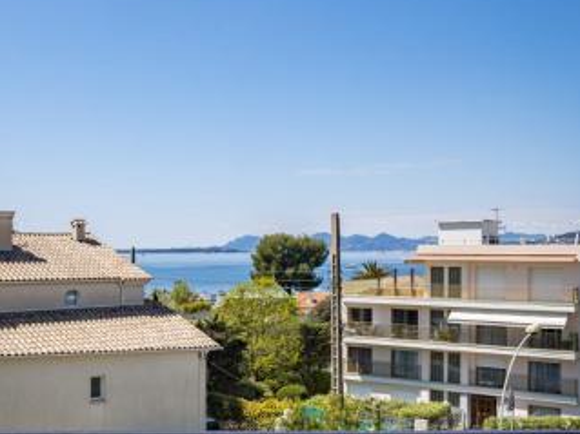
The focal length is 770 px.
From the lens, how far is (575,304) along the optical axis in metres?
30.7

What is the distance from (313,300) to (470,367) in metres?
21.4

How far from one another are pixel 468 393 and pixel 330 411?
51.7 feet

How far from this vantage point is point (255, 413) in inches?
1159

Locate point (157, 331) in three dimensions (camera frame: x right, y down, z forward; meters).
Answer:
(-4.44, 3.84, 25.43)

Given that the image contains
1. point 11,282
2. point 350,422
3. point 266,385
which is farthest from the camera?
point 266,385

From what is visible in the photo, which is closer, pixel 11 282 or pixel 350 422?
pixel 350 422

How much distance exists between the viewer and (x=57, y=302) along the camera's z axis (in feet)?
82.0

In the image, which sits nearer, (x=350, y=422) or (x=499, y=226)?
(x=350, y=422)

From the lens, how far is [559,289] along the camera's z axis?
31.2 meters

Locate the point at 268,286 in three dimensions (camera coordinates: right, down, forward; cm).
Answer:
(-113, 356, 3925)

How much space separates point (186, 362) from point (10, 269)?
21.2 feet

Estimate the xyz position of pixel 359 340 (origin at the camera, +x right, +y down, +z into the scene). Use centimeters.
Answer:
(323, 584, 3617)

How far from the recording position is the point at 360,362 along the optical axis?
36230mm

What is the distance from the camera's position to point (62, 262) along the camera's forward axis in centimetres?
2612

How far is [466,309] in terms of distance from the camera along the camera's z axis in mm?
33304

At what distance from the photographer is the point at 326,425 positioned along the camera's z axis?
732 inches

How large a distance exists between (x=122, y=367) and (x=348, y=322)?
15.2 m

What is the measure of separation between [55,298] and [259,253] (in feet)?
141

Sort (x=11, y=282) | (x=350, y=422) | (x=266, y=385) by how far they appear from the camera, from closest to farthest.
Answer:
(x=350, y=422) → (x=11, y=282) → (x=266, y=385)

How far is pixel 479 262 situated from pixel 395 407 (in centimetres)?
811

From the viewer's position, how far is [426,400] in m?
34.0
